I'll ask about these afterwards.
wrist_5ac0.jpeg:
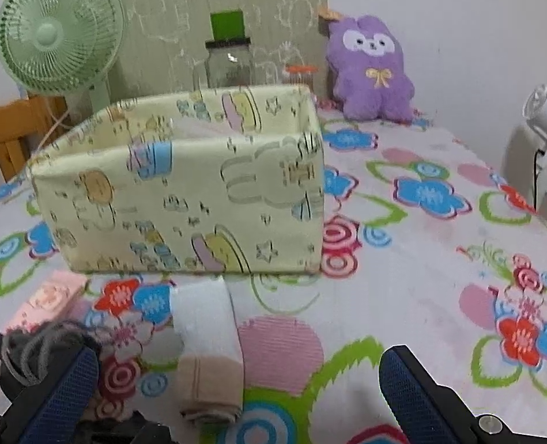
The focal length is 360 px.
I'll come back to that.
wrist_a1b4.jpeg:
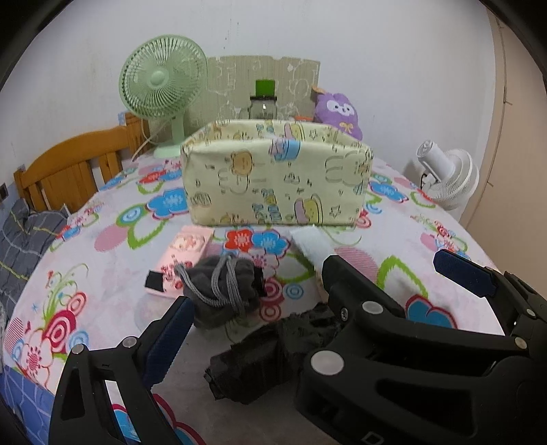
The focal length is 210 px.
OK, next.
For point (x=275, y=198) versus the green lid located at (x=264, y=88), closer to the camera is point (x=275, y=198).
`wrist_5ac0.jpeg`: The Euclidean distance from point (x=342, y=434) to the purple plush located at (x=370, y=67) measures 20.8in.
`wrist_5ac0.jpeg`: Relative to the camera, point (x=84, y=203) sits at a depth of 8.1in.
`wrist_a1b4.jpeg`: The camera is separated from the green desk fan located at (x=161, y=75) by 11.4in.
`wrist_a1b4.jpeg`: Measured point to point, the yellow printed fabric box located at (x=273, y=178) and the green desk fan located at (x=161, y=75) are 15.1in apart.
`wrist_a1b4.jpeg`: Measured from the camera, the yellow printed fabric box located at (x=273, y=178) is 7.7in away.
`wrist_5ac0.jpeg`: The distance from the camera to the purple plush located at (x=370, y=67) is 20.5in.
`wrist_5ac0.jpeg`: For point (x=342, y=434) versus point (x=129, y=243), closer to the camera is point (x=342, y=434).
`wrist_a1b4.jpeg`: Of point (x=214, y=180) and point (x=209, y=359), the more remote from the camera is point (x=214, y=180).
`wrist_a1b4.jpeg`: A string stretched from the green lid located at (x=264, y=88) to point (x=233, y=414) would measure 23.4in.
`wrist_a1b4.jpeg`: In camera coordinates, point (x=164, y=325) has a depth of 3.1in.
